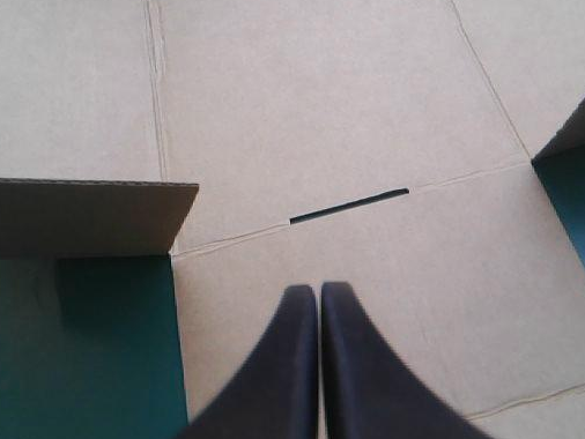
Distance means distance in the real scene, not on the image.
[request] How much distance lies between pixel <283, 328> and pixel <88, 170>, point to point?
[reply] Roughly 0.224 meters.
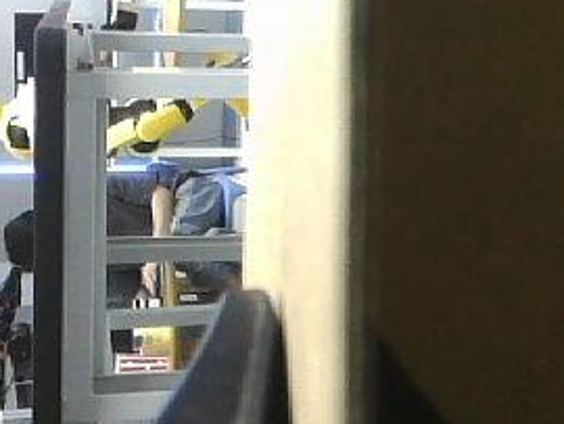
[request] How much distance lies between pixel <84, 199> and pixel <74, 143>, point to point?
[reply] Roughly 0.093 meters.
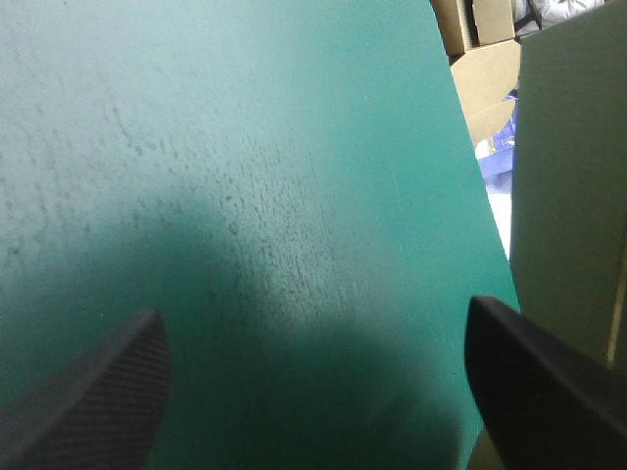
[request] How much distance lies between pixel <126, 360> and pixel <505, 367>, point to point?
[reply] Roughly 0.075 meters.
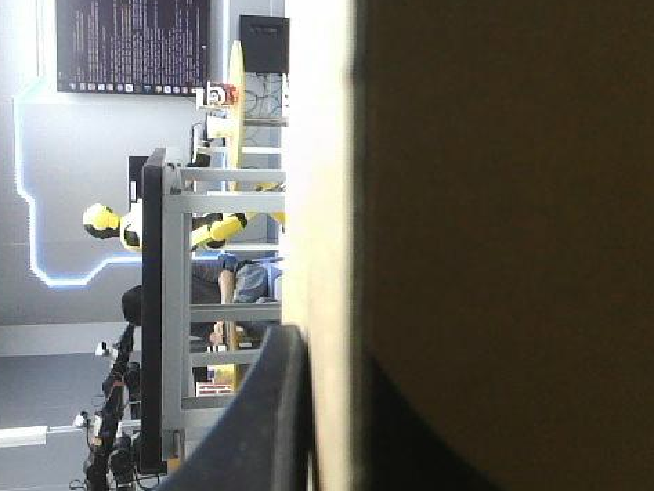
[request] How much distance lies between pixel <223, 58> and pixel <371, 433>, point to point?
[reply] Roughly 5.399 meters.
